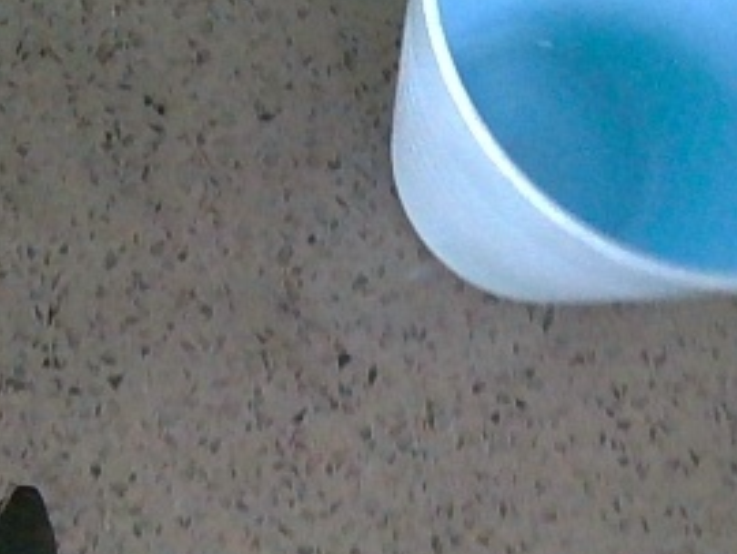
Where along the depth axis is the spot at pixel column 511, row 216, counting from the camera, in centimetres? roughly 13.6 centimetres
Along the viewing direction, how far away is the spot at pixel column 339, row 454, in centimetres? roughly 19.6 centimetres
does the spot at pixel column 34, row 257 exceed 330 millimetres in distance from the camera no
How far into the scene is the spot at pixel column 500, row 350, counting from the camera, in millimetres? roughly 205 millimetres
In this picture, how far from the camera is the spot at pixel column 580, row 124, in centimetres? roughly 21.5 centimetres
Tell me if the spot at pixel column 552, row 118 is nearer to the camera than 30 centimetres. yes
